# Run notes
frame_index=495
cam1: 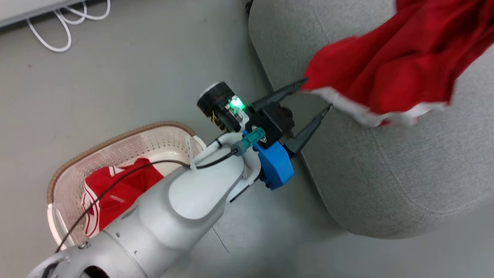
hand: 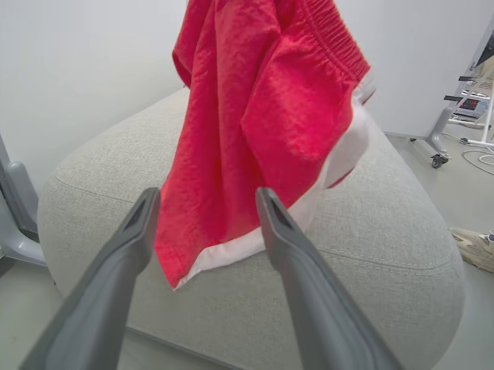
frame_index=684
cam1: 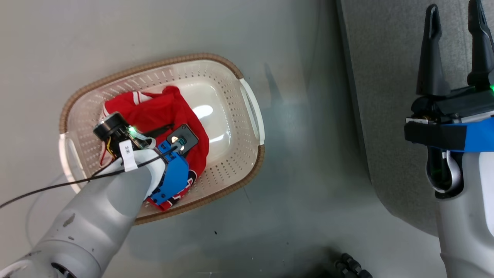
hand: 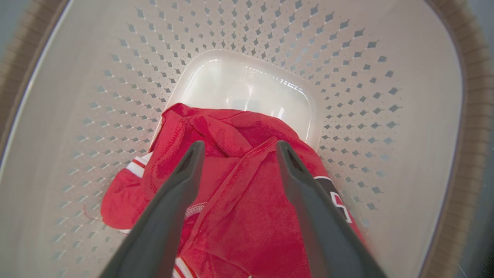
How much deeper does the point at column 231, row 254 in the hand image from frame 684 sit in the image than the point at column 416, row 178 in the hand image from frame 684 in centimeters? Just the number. 5.1
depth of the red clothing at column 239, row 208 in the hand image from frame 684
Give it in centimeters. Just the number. 15.8
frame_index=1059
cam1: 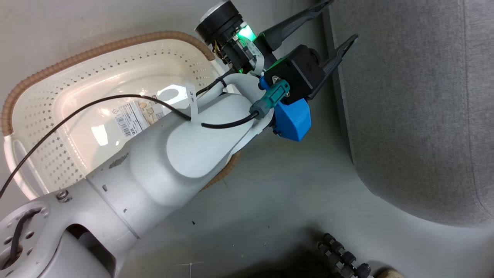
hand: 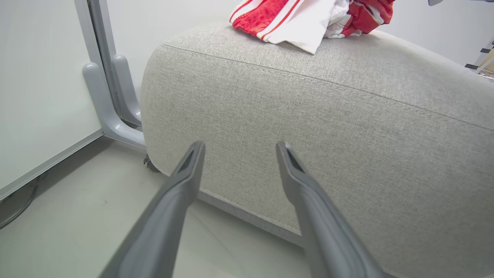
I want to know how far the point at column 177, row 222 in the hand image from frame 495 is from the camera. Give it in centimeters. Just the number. 22.0
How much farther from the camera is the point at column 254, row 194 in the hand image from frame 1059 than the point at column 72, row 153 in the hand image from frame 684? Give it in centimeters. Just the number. 13.5
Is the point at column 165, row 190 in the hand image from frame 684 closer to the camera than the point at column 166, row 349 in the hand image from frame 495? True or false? true
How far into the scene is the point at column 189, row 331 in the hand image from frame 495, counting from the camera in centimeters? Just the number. 32.9
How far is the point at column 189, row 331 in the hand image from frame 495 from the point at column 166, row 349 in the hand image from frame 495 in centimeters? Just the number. 18.3
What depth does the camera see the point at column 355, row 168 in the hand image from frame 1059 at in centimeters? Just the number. 19.6
